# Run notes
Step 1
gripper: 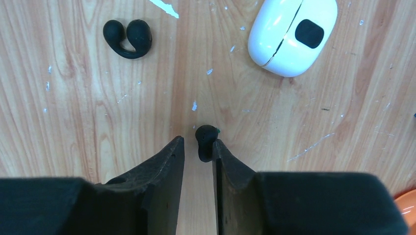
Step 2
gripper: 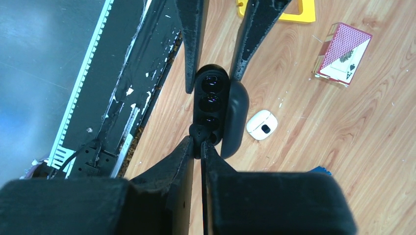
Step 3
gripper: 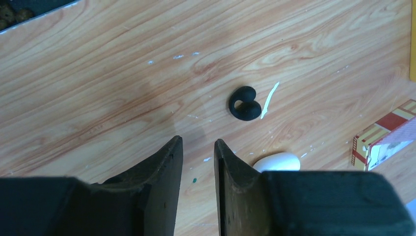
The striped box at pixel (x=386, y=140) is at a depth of 254 mm.
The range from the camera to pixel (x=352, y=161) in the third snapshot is 295 mm.
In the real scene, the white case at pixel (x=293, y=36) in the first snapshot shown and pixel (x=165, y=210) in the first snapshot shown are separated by 112 mm, point to point.
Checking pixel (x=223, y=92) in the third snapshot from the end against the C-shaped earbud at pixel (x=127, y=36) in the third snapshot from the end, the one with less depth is the C-shaped earbud at pixel (x=127, y=36) in the third snapshot from the end.
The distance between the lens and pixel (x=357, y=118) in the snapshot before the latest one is 405 mm.
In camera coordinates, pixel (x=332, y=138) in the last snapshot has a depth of 244 mm.
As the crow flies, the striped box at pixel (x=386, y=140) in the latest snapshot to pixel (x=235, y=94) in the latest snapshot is 228 mm.
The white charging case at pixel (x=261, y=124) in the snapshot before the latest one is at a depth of 375 mm.
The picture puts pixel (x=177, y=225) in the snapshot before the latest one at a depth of 75 mm.
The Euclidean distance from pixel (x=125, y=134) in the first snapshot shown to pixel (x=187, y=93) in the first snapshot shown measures 53 mm.
